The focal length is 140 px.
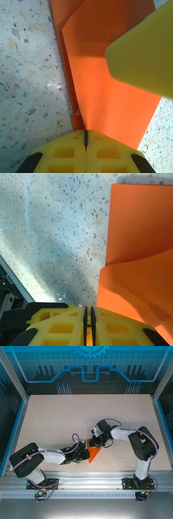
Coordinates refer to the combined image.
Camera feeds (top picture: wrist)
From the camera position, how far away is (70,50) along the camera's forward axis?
8.4cm

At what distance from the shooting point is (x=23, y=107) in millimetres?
74

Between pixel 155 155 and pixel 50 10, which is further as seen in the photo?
pixel 155 155

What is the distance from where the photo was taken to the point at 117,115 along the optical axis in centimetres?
10.9

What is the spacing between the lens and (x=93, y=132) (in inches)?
3.36

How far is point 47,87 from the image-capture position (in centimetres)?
8.1

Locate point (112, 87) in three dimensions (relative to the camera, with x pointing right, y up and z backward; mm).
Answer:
(19, -1, -102)

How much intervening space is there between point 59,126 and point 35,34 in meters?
0.055

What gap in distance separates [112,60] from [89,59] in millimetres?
31

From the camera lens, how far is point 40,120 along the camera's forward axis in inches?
3.11

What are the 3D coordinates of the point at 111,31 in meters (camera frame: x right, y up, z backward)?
(0.017, 0.037, -0.096)

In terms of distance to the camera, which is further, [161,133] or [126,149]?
[161,133]

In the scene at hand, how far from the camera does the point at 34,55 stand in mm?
75

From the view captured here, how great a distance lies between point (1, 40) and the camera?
0.217 ft

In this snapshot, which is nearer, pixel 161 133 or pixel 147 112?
pixel 147 112

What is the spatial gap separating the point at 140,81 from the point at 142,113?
0.077 meters

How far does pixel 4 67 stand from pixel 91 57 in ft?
0.163
